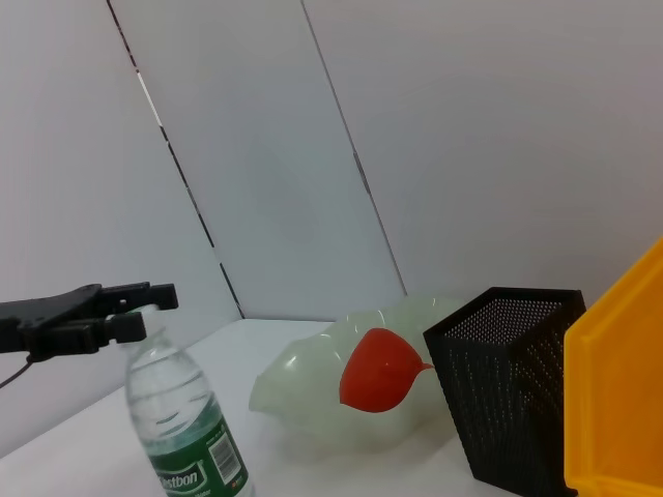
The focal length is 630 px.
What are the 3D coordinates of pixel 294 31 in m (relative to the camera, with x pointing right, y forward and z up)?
(-0.046, 0.668, 0.232)

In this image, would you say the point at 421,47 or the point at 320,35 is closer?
the point at 421,47

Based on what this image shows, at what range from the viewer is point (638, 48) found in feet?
1.39

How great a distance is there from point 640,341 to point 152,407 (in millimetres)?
316

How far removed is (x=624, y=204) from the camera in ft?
1.56

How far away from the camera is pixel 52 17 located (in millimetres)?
872

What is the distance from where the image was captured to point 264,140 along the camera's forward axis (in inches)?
30.93

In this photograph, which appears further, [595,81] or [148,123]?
[148,123]

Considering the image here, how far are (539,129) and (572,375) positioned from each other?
25.6 centimetres

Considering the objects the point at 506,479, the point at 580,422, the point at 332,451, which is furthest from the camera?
the point at 332,451

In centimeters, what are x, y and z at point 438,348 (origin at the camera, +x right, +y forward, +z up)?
(6.3, 39.3, -6.2)

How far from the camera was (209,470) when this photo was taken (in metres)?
0.45

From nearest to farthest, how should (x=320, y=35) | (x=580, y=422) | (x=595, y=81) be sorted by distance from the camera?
(x=580, y=422)
(x=595, y=81)
(x=320, y=35)

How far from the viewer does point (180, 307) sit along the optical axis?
97.3 centimetres

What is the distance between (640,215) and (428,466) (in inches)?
9.56

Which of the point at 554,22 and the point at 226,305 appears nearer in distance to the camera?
the point at 554,22

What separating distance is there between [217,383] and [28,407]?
27.1cm

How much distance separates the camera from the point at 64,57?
88.0 centimetres

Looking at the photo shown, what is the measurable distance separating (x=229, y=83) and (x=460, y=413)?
1.775ft

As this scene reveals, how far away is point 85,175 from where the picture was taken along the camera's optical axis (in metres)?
0.89

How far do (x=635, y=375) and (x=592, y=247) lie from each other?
0.20 metres

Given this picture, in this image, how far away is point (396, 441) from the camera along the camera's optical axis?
500mm

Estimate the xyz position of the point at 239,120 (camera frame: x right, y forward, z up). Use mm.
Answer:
(-127, 807, 166)
